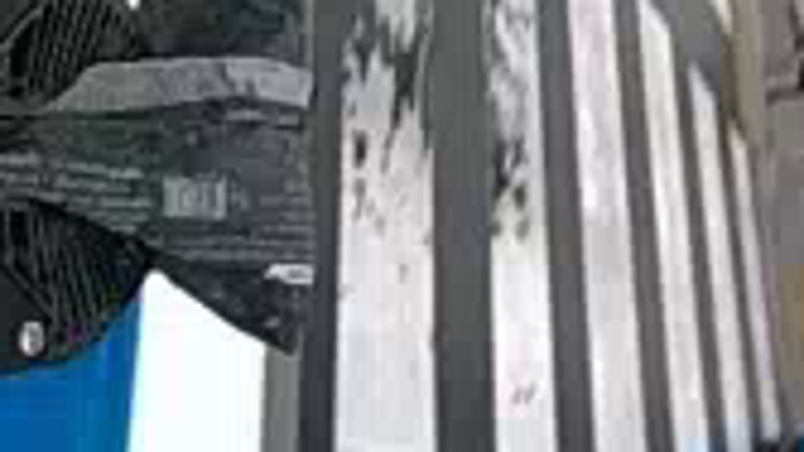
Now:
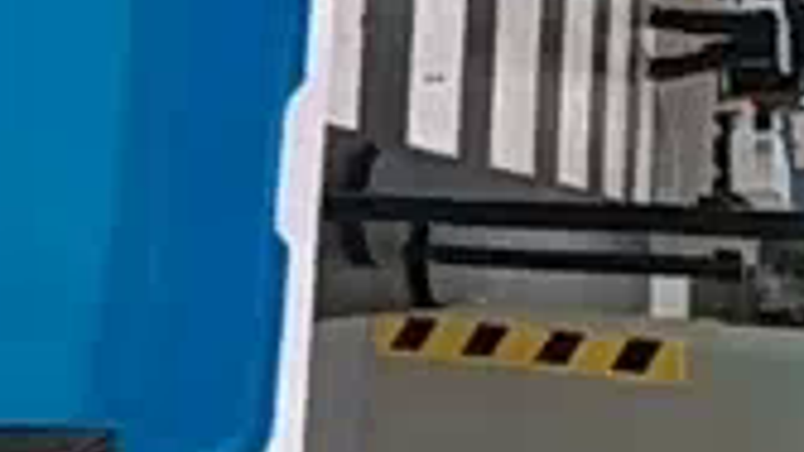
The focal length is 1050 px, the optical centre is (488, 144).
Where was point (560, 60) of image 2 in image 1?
[665, 357]
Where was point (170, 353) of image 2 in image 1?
out of view
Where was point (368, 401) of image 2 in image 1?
out of view
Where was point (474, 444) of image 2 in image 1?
out of view
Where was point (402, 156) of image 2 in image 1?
out of view
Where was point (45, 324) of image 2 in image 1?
out of view
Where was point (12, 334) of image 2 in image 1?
out of view
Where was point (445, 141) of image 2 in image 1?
out of view
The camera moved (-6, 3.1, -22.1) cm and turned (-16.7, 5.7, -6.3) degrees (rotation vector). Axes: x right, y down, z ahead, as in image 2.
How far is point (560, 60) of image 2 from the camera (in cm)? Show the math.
Same point in image 1: (665, 357)
Lens distortion: small
Corrected for the turn = (665, 357) rotated by (16.7, -5.7, 6.3) degrees = (549, 59)
Parallax in x = 549 - 560 = -11 px
Pixels from centre = 549 - 488 = 61 px
Depth = (focal length * move right - pixels from centre * move ahead) / parallax = (1050 * (-6) - 61 * (-22.1)) / (-11) = (-6300 - (-1348.1)) / (-11) = -4951.9 / (-11) = 450.2 cm
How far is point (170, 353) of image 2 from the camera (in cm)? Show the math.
Same point in image 1: out of view, so can't triangulate
Estimated depth ~ 54.2 cm
